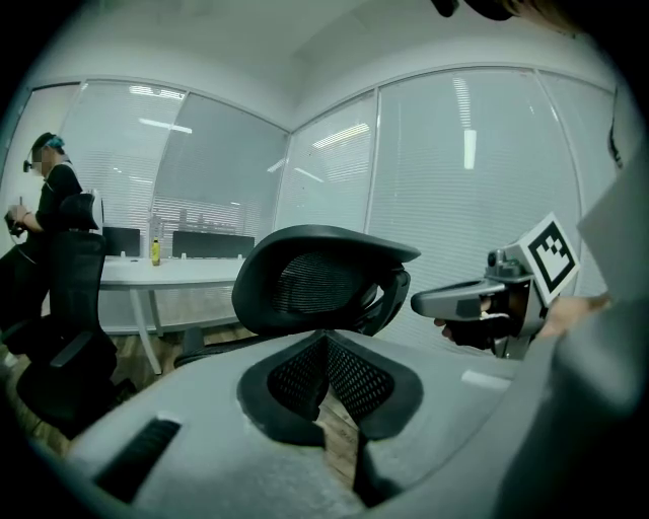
The camera is separated from the spot at (260,135) by 138.0 centimetres.
Checking the spot at (367,151) against the spot at (436,313), the one with less depth is the spot at (436,313).
The distance between the lens and the spot at (224,316) is 158.7 centimetres.
Going straight from the spot at (260,135) to the spot at (224,316) covers 216.8 centimetres.
Going straight from the spot at (427,274) to the spot at (339,178) covers 91.2 centimetres.
In this image, the depth of the spot at (391,335) is roughly 82.3 centimetres.
The spot at (339,178) sits 111.3 centimetres from the camera.
The camera sees the spot at (427,274) at a depth of 71.7 centimetres.
